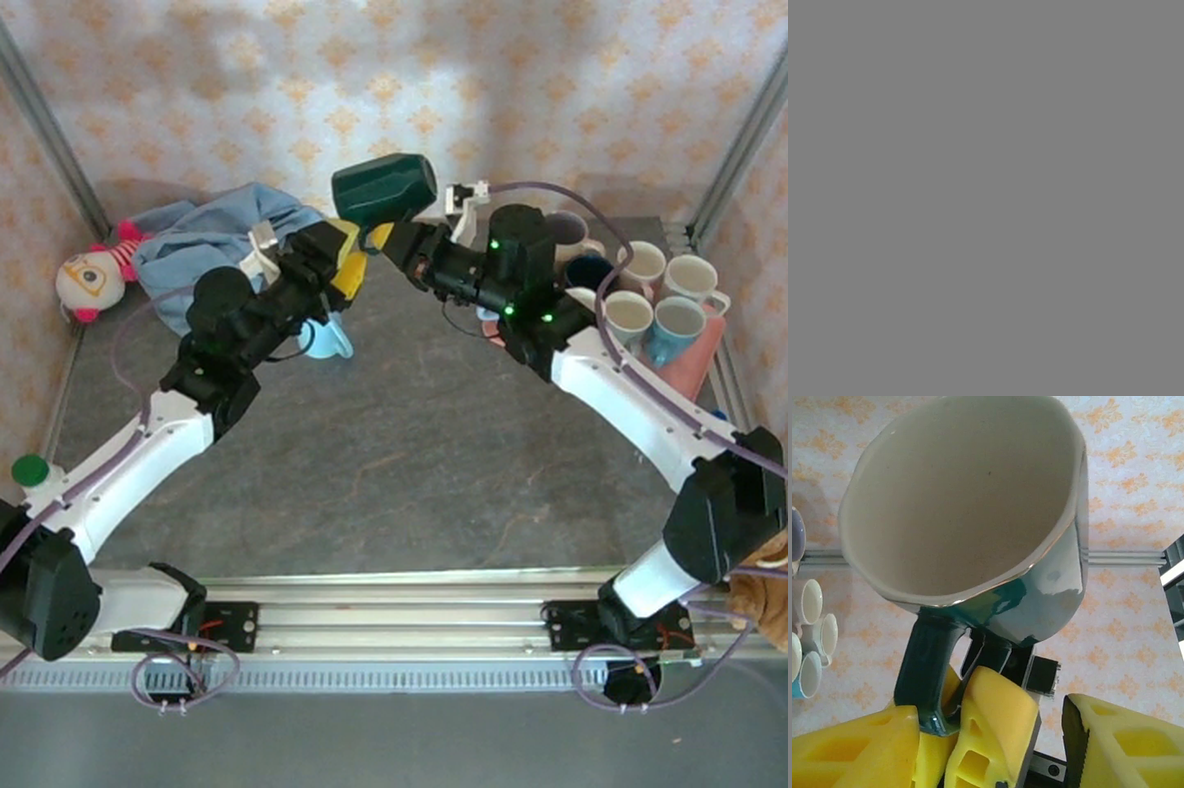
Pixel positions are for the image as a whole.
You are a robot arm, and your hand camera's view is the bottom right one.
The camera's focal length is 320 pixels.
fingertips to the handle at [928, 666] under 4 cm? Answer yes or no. yes
